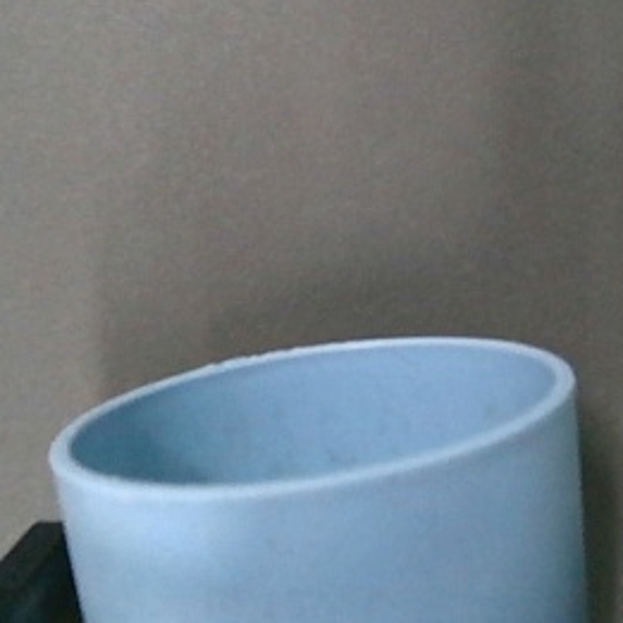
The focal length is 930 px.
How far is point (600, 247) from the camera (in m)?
0.181
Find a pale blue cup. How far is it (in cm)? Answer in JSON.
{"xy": [325, 540], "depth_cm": 11.4}
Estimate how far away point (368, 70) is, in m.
0.185
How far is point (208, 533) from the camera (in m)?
0.115
